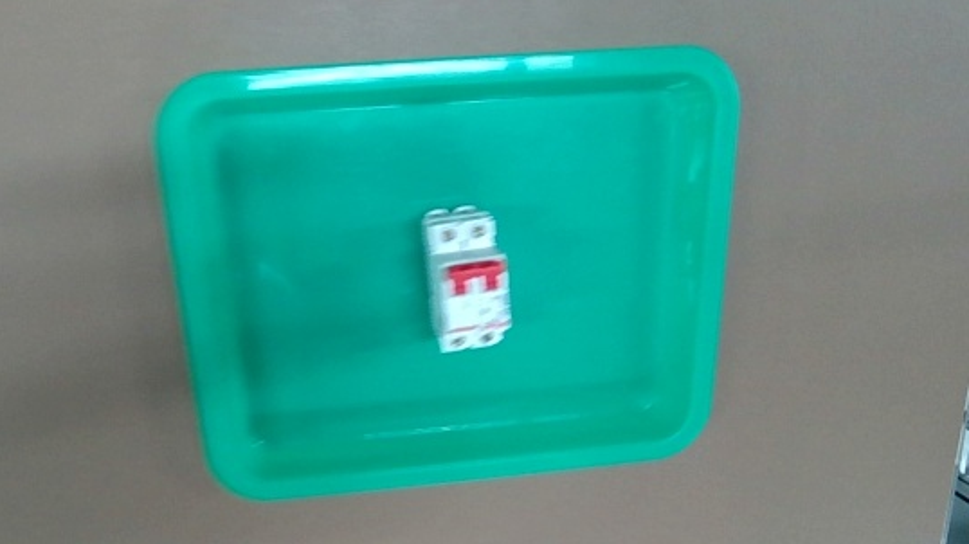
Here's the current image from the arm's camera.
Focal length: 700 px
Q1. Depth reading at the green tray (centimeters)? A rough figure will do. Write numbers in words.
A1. Forty-two centimetres

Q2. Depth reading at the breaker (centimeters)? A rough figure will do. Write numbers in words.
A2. Thirty-seven centimetres

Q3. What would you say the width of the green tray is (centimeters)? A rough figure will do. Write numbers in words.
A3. Thirty-three centimetres

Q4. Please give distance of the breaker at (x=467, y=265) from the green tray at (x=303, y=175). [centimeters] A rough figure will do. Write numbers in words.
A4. Twelve centimetres

